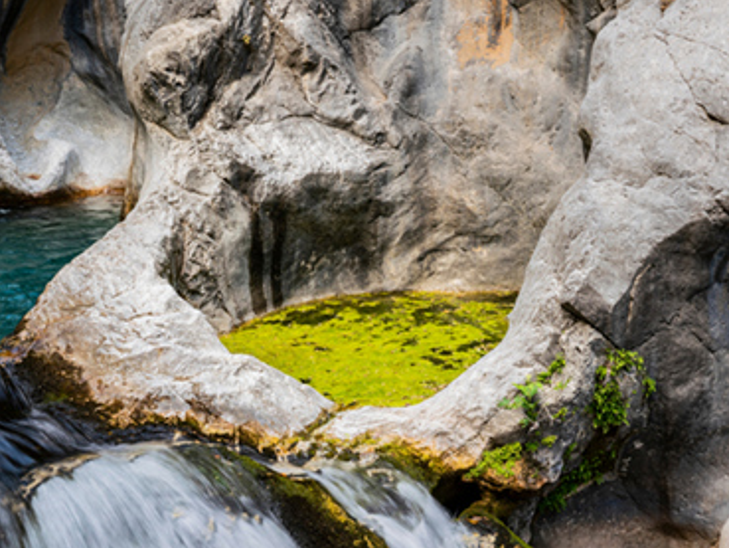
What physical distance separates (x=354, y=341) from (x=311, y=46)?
11.5 ft

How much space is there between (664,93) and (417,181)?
11.7 ft

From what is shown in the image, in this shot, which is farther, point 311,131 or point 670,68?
point 311,131

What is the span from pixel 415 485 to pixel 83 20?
10.1m

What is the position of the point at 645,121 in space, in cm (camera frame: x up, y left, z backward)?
(120, -222, -692)

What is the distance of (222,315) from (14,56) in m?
7.44

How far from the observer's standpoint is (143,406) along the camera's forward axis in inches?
243

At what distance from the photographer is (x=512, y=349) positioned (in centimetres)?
640

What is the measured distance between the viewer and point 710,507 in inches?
266

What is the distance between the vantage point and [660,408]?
21.9 feet

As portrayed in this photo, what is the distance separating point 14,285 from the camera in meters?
9.17

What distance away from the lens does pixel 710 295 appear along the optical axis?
6.66 meters

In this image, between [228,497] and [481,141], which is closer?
[228,497]

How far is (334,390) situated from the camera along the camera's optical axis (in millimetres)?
7186

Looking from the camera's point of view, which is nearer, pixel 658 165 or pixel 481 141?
pixel 658 165

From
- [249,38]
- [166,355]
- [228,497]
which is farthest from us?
[249,38]

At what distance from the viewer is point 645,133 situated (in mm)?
6872

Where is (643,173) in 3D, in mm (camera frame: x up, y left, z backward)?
(769, -2151, -6735)

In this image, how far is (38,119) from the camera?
13.6 meters

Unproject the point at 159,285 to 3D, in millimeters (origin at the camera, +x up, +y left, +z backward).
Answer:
(-107, 1776, -7048)

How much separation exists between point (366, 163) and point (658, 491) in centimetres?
466

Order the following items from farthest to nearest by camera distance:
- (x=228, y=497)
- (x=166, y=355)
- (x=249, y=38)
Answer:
(x=249, y=38) > (x=166, y=355) > (x=228, y=497)

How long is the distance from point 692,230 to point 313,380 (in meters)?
3.30
